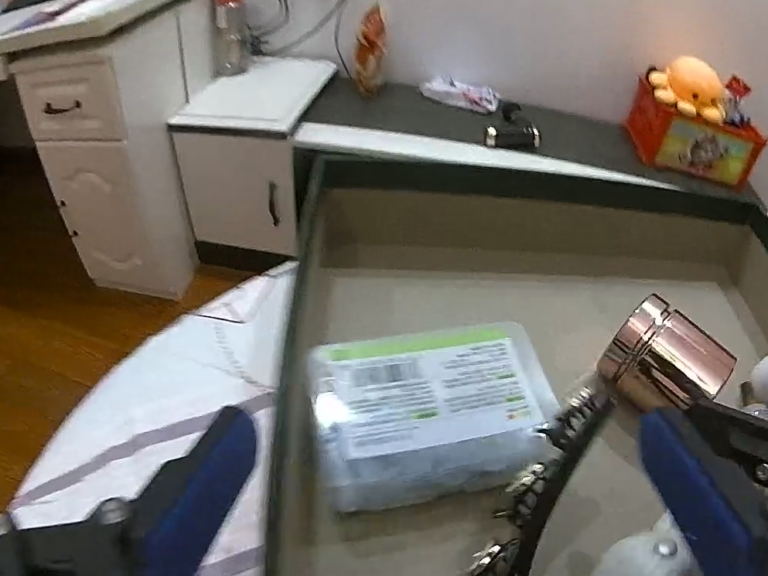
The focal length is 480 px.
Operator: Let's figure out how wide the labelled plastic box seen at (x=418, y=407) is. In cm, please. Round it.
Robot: Maybe 6cm.
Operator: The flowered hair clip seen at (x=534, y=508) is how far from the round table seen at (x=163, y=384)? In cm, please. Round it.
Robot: My estimate is 17cm.
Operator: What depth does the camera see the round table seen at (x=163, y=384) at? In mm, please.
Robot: Around 187mm.
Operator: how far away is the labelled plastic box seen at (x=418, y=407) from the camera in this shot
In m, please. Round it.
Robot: 0.16m from the camera.
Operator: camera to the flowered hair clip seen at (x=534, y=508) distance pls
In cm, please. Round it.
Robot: It's roughly 14cm from the lens.
